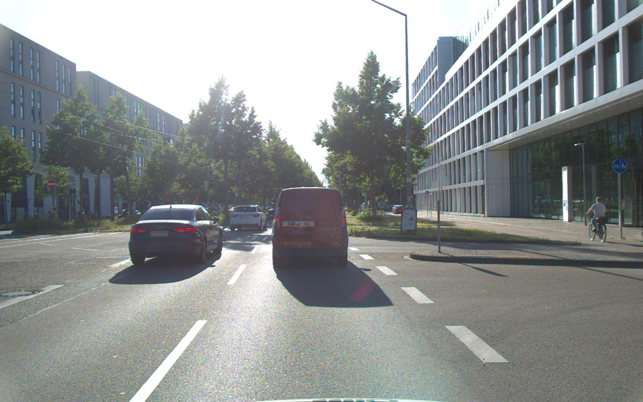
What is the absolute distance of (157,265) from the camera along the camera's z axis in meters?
12.9

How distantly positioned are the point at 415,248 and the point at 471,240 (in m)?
5.32

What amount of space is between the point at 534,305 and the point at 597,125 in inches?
1261

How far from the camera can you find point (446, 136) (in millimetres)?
73476

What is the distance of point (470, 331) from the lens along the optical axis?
21.1 ft

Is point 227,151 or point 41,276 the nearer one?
point 41,276

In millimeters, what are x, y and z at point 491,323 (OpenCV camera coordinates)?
(2045, 1494, 6733)

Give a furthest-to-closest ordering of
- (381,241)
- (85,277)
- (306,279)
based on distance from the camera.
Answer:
(381,241), (85,277), (306,279)

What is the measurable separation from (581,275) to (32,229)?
28830 millimetres

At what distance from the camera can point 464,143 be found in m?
65.0

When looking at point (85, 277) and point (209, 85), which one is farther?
point (209, 85)

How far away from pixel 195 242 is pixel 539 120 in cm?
3487

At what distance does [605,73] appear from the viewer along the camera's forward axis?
30.4 meters

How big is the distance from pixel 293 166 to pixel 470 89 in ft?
81.0

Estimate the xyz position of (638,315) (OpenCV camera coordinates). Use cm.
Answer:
(410, 148, 713)

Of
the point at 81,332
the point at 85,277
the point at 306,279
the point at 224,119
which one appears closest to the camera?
the point at 81,332

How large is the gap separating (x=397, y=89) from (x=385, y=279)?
1181 inches

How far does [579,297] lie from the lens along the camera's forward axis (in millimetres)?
8401

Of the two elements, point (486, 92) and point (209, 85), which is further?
point (486, 92)

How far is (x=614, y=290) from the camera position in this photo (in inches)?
351

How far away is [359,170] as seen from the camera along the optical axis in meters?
41.4

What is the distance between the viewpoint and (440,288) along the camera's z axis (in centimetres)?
927

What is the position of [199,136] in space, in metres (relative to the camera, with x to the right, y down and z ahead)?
(-9.22, -4.24, 39.16)
